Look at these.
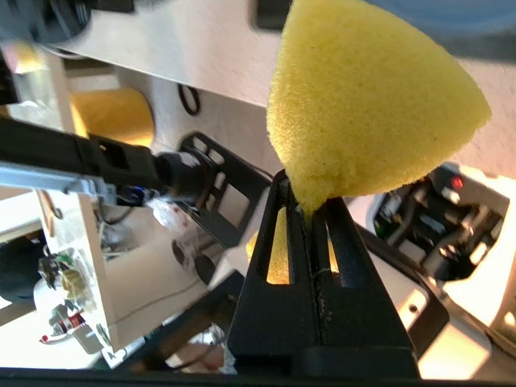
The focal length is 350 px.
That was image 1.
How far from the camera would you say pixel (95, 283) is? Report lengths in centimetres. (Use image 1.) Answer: 140.7cm
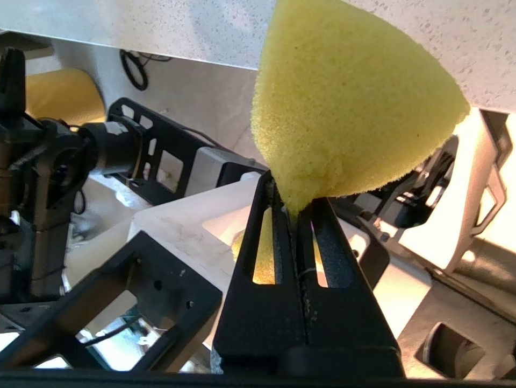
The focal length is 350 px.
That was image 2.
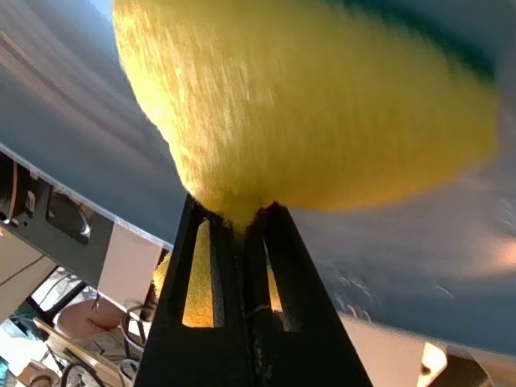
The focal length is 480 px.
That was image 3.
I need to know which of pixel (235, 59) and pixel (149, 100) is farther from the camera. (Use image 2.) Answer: Pixel (149, 100)
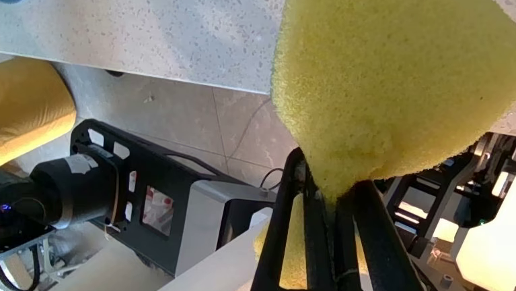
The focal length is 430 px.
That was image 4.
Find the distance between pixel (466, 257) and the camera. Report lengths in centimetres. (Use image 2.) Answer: 120.7cm
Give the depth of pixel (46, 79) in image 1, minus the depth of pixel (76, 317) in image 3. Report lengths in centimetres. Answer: -83.1cm
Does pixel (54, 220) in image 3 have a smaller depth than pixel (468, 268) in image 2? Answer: Yes
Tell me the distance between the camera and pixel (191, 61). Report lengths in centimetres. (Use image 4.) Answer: 40.8cm
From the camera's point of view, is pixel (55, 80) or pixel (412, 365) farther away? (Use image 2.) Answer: Pixel (55, 80)
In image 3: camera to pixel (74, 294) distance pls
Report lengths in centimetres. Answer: 200.5cm
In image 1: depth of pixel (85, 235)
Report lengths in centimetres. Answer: 132.1cm
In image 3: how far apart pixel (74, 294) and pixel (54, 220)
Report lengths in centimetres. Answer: 171.9cm
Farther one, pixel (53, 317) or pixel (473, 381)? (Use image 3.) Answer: Pixel (53, 317)
